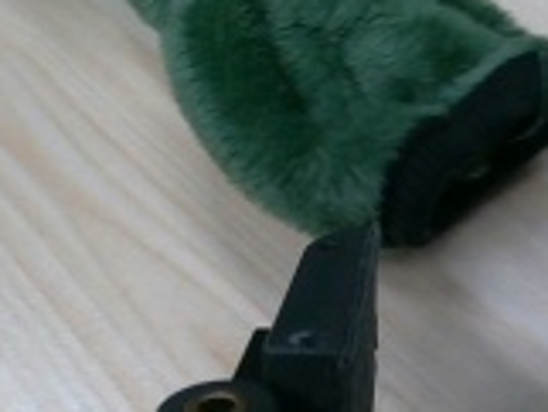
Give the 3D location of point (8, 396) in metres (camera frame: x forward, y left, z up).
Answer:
(0.147, 0.048, -0.036)

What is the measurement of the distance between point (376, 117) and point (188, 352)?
5.5 centimetres

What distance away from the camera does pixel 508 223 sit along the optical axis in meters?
0.137

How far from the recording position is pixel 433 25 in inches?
5.42

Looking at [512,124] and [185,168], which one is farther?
[185,168]

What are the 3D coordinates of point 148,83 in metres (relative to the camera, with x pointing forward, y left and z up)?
(0.178, 0.028, 0.028)

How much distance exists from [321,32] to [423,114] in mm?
31

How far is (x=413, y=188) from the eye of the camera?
0.129 meters

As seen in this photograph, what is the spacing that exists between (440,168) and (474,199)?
0.67 inches

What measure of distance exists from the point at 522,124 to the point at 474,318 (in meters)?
0.037

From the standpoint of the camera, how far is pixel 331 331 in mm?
73

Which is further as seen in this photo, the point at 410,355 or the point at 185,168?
the point at 185,168

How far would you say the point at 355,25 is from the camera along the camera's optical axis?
0.144m

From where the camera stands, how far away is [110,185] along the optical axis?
166 millimetres

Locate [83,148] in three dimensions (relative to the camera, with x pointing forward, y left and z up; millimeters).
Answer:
(173, 40, 12)

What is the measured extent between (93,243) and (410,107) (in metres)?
0.071

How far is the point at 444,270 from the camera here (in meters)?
0.136

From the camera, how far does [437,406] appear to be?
123 mm

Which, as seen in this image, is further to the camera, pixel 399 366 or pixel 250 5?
pixel 250 5

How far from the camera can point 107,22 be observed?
7.54 inches

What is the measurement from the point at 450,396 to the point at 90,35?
12.4 centimetres
